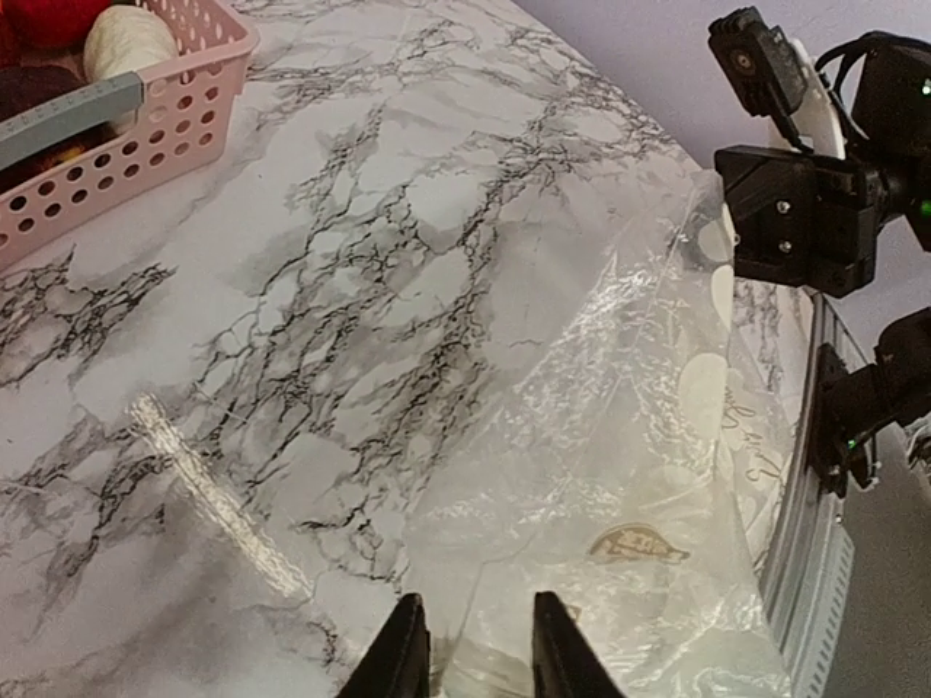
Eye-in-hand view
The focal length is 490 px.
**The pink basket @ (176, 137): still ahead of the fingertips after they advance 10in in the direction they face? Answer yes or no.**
No.

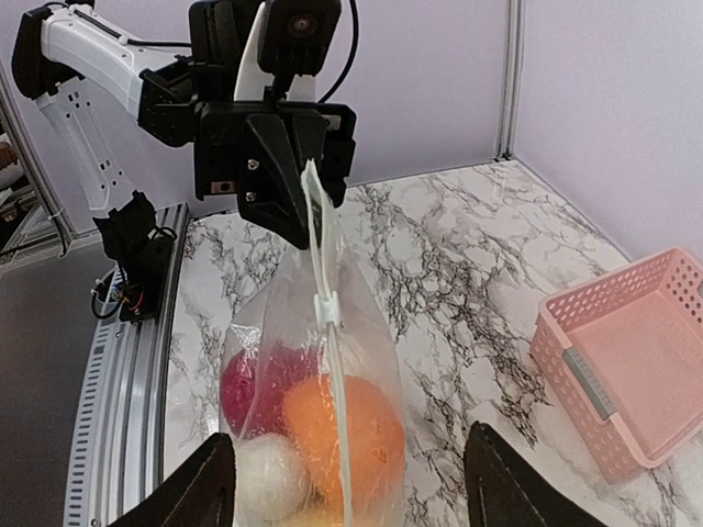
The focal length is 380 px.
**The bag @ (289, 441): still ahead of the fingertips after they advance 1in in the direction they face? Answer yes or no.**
Yes.

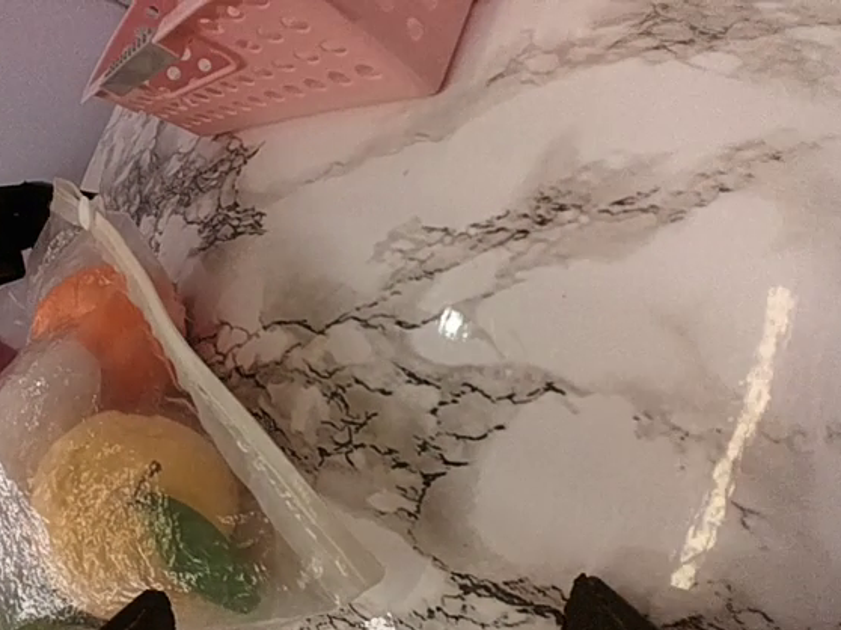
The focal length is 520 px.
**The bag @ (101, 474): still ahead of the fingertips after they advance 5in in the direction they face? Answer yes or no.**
No.

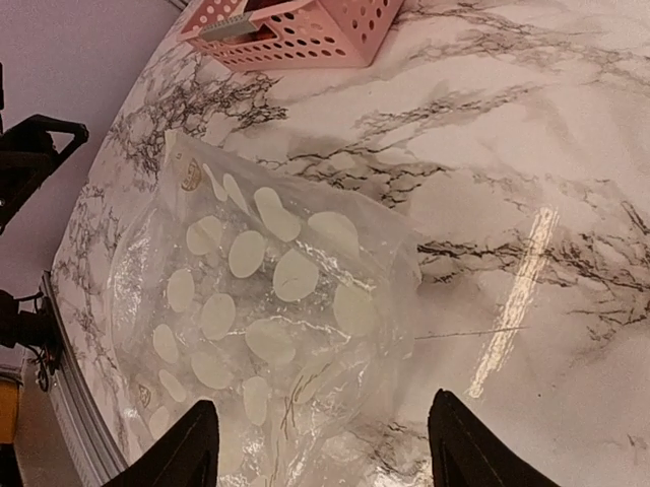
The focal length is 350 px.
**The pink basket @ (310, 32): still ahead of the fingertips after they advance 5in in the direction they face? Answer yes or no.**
Yes.

